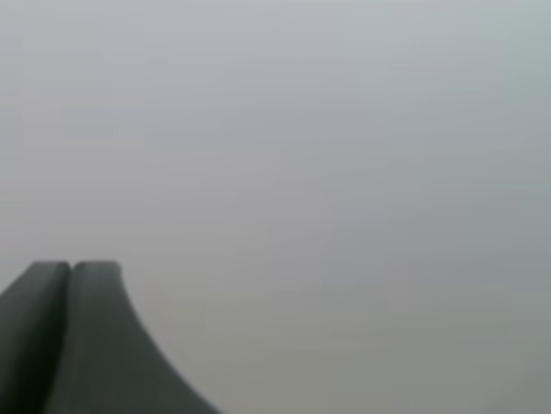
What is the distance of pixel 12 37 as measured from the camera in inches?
19.01

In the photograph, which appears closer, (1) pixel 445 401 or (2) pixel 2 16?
(2) pixel 2 16

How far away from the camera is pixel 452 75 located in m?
0.540

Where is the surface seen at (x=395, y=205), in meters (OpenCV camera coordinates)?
(0.082, -0.003, 0.542)

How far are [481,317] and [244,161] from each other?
0.199 metres

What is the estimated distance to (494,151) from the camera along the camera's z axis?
0.550 metres

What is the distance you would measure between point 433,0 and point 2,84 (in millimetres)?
308

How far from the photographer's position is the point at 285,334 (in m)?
0.537

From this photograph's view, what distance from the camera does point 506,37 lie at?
0.545 metres

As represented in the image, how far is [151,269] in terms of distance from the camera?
1.697 ft

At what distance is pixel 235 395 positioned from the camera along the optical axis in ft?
1.754

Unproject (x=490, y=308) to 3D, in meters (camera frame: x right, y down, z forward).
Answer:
(0.148, 0.069, 0.559)

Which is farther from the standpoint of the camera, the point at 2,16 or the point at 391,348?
the point at 391,348

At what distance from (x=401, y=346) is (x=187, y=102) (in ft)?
0.743

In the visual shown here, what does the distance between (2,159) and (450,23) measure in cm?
32.8

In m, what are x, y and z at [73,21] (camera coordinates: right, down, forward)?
(-0.139, -0.127, 0.490)

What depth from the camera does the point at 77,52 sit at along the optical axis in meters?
0.492

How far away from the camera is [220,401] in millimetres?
533

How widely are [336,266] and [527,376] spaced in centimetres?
15.5

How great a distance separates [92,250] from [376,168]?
0.206 meters
